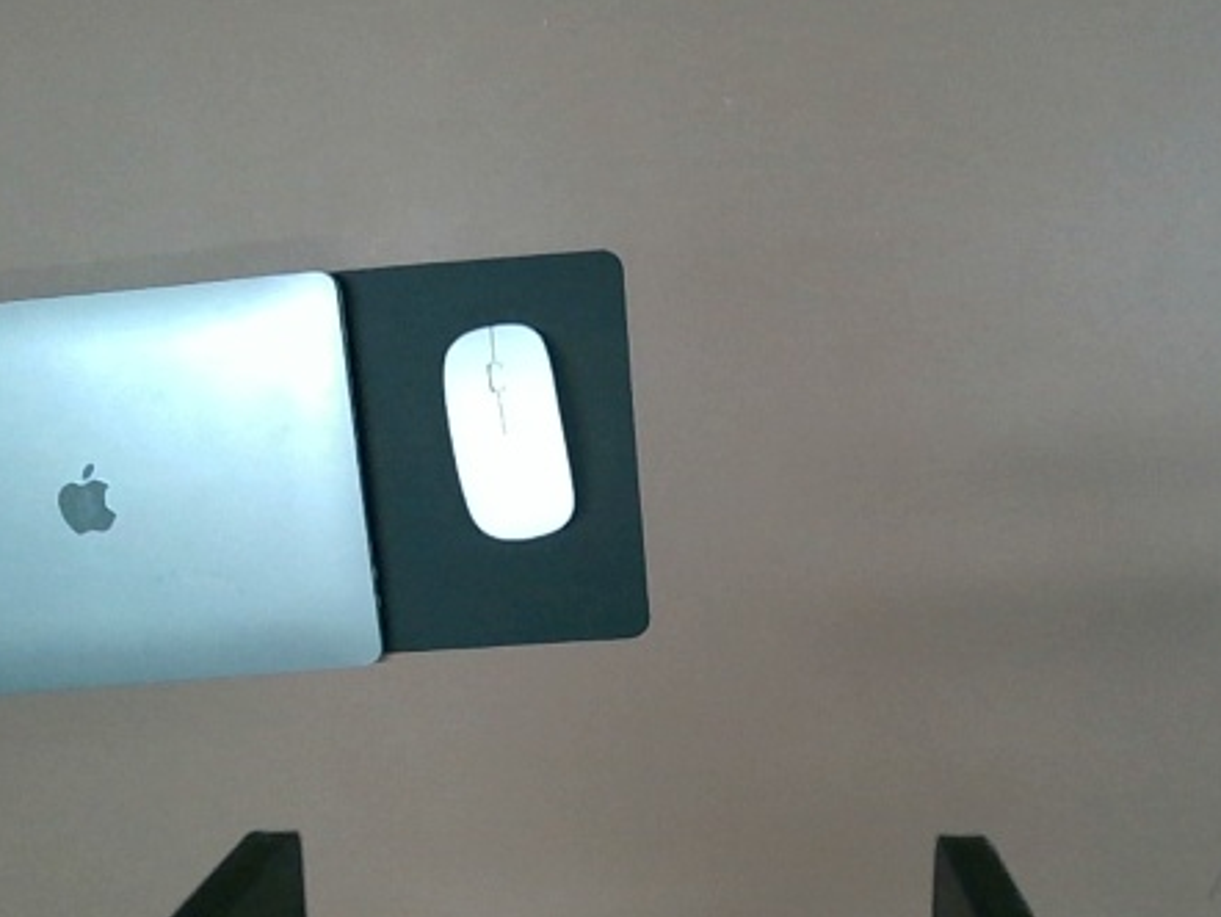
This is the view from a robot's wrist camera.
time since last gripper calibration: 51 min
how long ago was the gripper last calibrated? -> It was last calibrated 51 minutes ago.
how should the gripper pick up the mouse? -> Grip it gently across its narrow sides and lift straight up.
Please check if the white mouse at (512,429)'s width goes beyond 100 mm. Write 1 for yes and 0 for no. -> 0
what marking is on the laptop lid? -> It has a dark apple logo with a bite taken out.
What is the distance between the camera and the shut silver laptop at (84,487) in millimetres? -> 572 mm
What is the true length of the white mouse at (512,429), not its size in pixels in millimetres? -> 115 mm
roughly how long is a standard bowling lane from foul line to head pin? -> 60 feet, about 18.3 m
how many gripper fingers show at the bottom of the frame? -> Two dark finger tips are showing.
